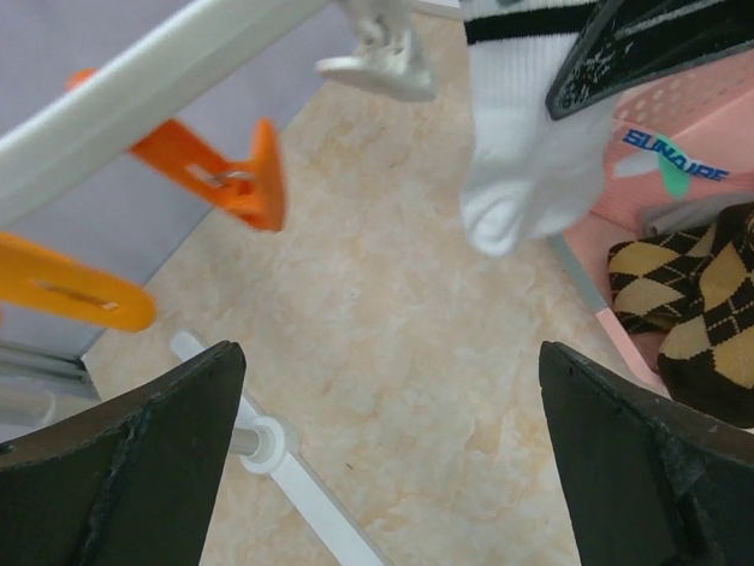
- What's the approach-axis offset to the brown diamond-patterned knit sock seen at x=707, y=283 from the fingertips? Tell me briefly.
- 160mm more.
- What's the approach-axis offset to the clipped sock seen at x=534, y=186 from the fingertips? Tell me briefly.
- 123mm more.
- Which way must you shift to be aligned with the brown diamond-patterned knit sock seen at x=707, y=283: left or right? Answer in a sentence.
- For the brown diamond-patterned knit sock seen at x=707, y=283, it's right.
- On which side, left or right, of the fingers is the clipped sock seen at x=534, y=186? Answer in a sentence.
- It's right for the clipped sock seen at x=534, y=186.
